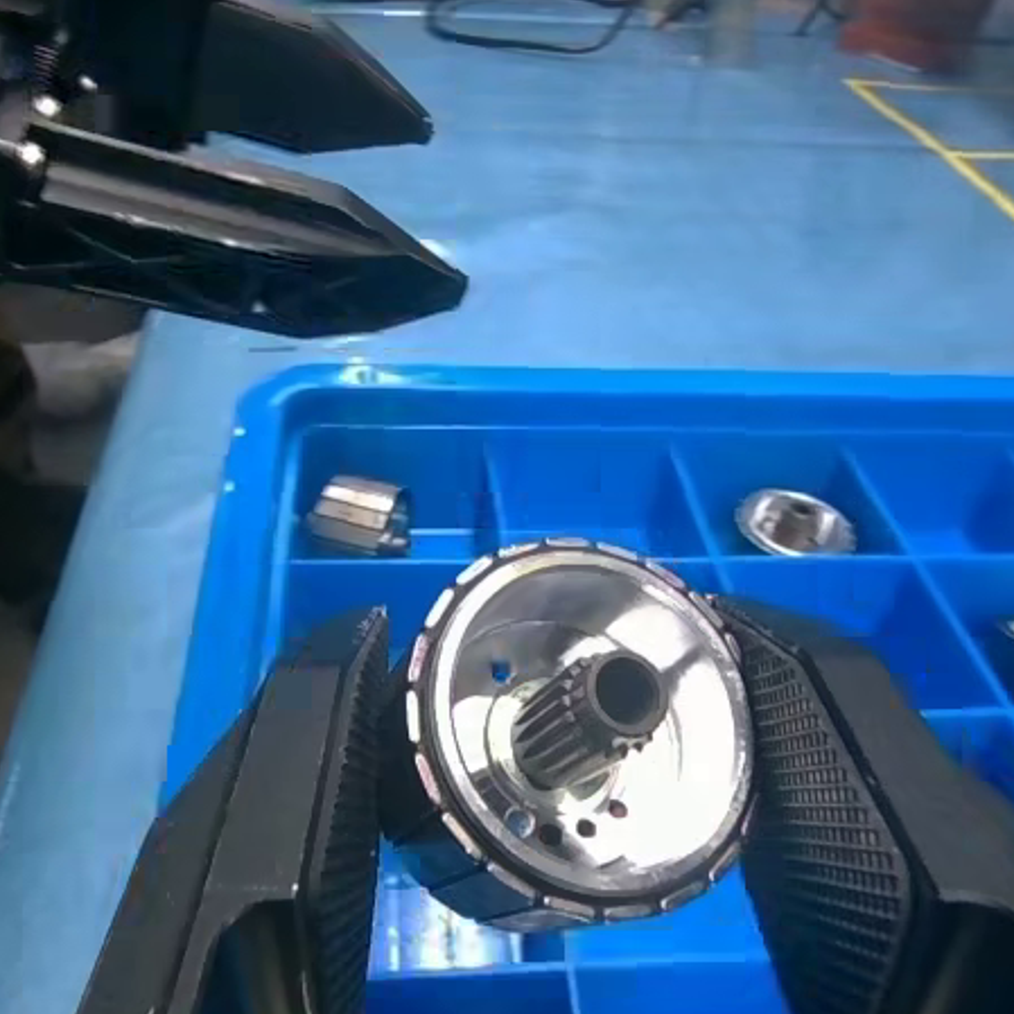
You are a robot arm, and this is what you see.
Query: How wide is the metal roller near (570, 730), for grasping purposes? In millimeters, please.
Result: 35 millimeters
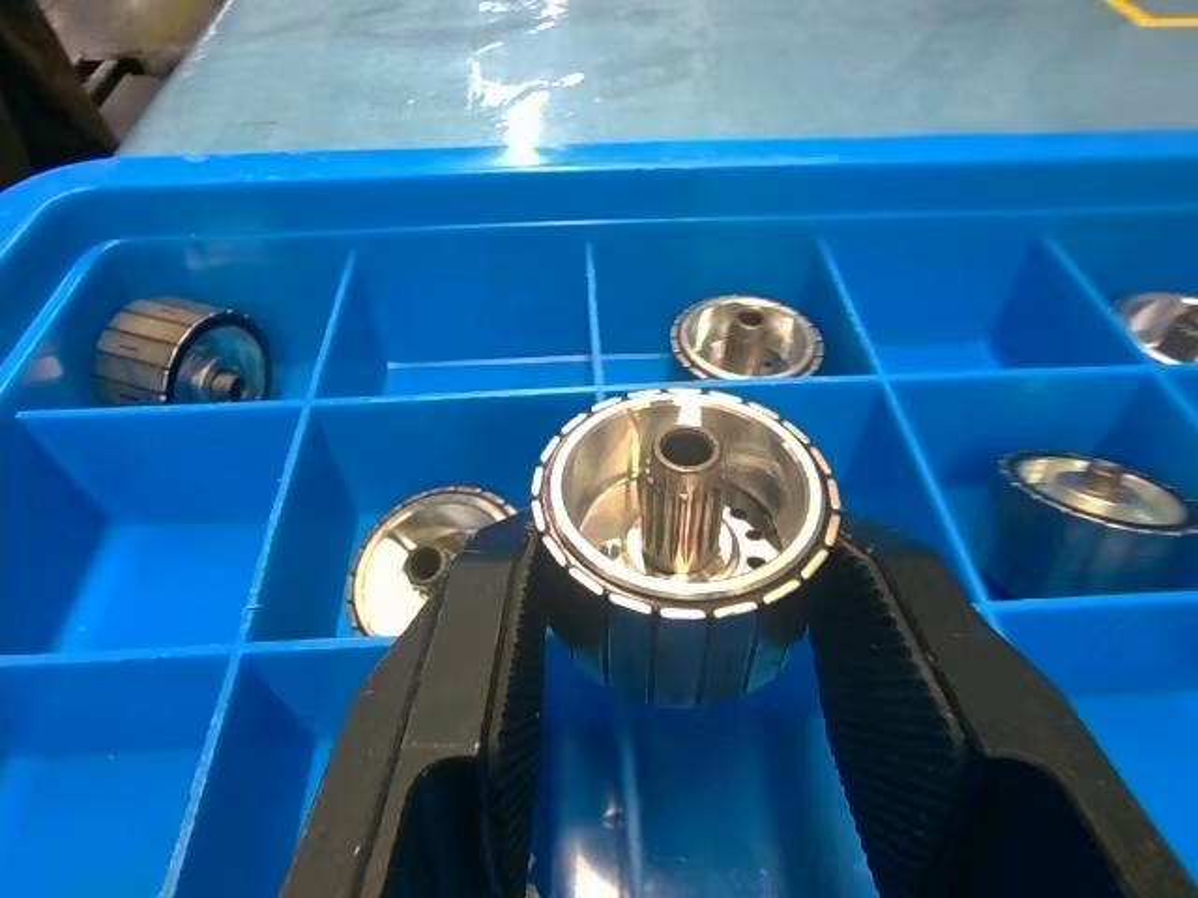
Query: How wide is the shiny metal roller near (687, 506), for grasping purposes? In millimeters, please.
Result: 32 millimeters
